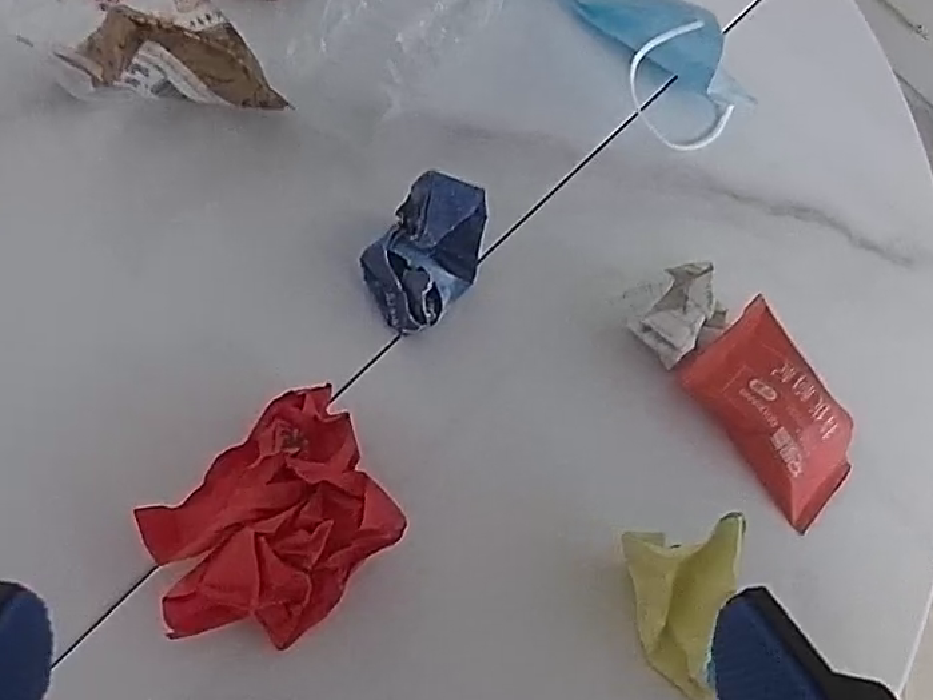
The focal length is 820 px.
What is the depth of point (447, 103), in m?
0.34
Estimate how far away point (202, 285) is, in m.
0.29
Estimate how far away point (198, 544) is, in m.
0.22
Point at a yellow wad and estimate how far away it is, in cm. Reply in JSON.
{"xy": [680, 599], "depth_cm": 24.7}
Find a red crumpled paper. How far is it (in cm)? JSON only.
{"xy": [276, 532], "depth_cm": 21.6}
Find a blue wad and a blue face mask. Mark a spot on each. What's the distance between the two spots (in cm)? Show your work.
Blue wad: at (426, 251), depth ≈ 29.3 cm
Blue face mask: at (630, 11), depth ≈ 35.3 cm
Difference across the image ≈ 16.6 cm
Depth difference = 35.3 - 29.3 = 6.0 cm
Distance = √(difference across the image² + depth difference²) = √(16.6² + 6.0²) = 17.7 cm
